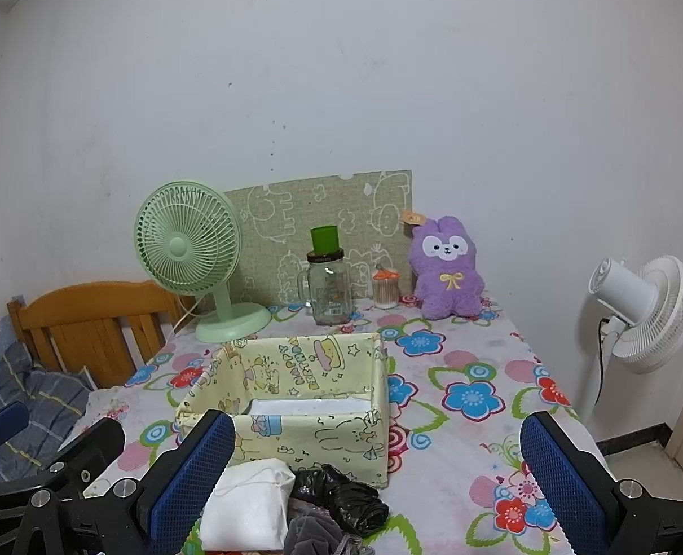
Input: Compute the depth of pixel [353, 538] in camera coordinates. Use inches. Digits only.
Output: 8.5
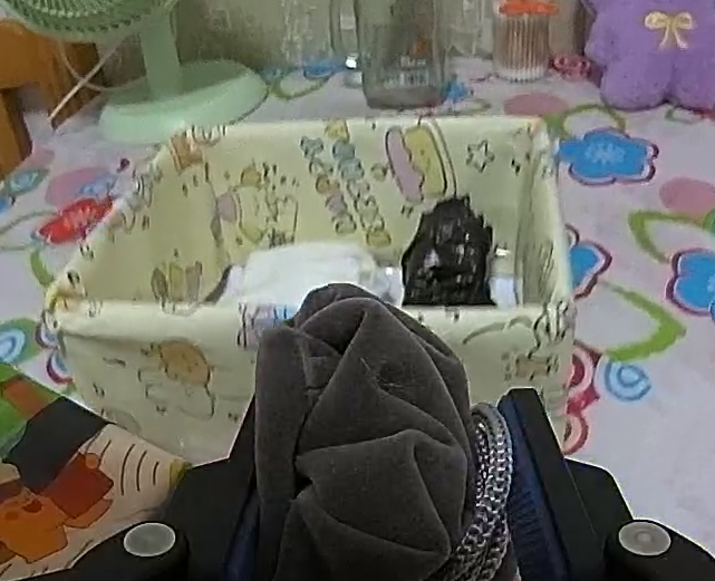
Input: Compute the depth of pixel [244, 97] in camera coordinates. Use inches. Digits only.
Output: 25.2
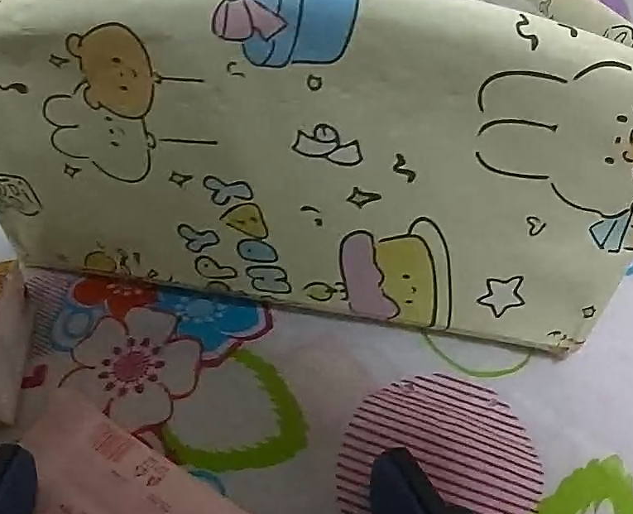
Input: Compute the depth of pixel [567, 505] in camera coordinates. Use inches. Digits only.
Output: 4.6
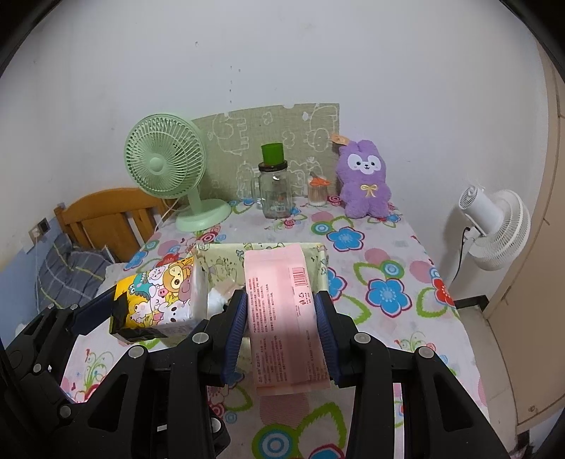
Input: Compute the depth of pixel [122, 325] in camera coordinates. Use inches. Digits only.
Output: 4.3
